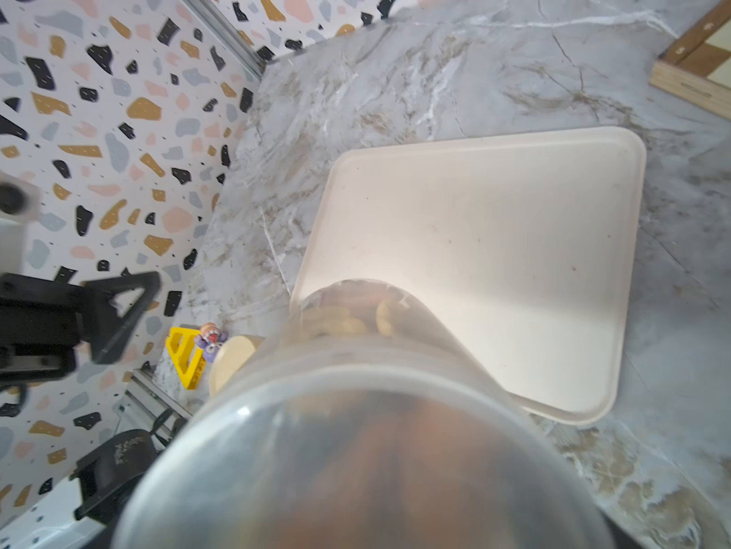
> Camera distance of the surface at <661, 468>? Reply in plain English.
Roughly 234 mm from the viewpoint.
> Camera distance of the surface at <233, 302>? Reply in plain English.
Roughly 543 mm from the viewpoint.
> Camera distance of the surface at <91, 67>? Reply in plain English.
Roughly 533 mm from the viewpoint.
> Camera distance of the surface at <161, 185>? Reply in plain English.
Roughly 648 mm from the viewpoint.
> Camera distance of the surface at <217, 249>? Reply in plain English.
Roughly 618 mm from the viewpoint.
